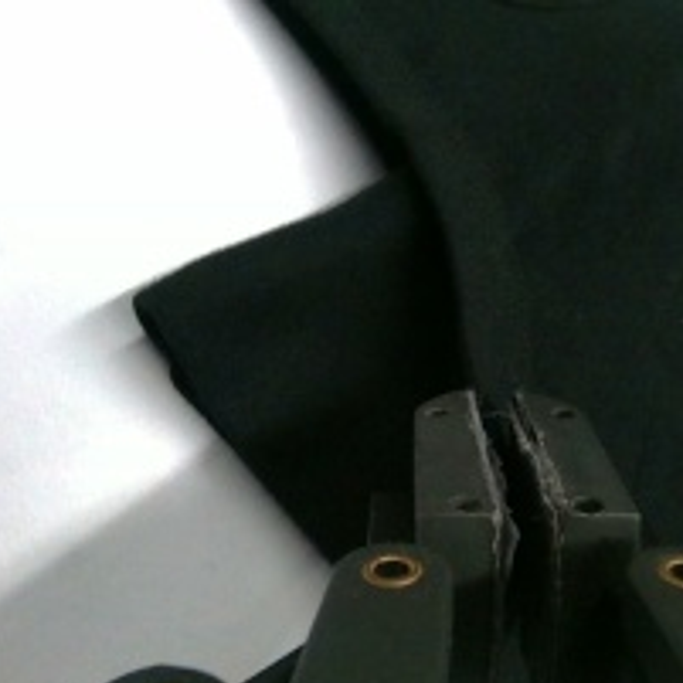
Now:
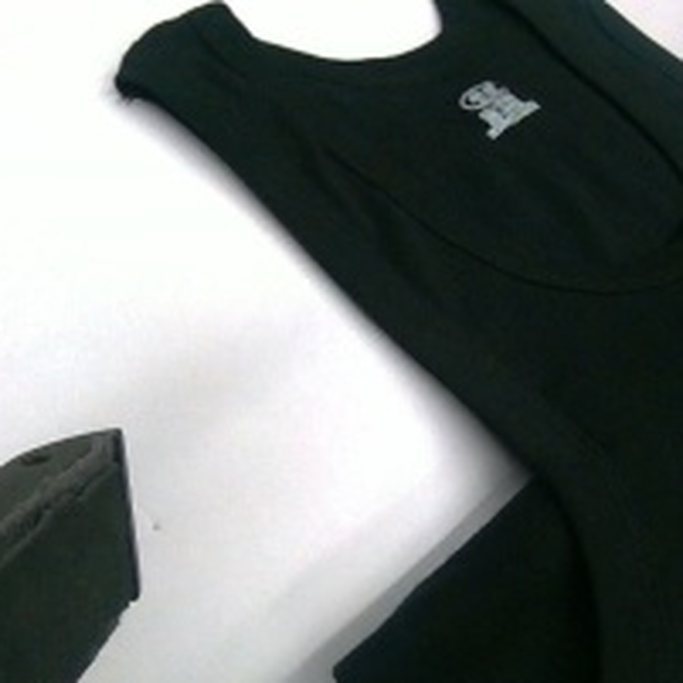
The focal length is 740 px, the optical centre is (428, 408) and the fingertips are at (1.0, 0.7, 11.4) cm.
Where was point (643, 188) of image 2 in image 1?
out of view
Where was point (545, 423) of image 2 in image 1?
[404, 81]
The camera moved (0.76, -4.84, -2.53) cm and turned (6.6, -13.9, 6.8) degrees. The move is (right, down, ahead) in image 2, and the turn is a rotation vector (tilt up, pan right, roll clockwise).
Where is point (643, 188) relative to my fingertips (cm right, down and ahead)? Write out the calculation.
Match in image 1: out of view, so can't triangulate
Estimated depth: about 27.1 cm
Right of the camera = (x - centre x) * depth / focal length = (643 - 428) * 27.1 / 740 = 7.9 cm
Down from the camera = (y - centre y) * depth / focal length = (188 - 408) * 27.1 / 740 = -8.1 cm
From the fingertips = (right, down, depth) - fingertips = (7.9, -8.1, 27.1) - (1.0, 0.7, 11.4) = (6.9, -8.8, 15.7) cm
Between the fingers? no
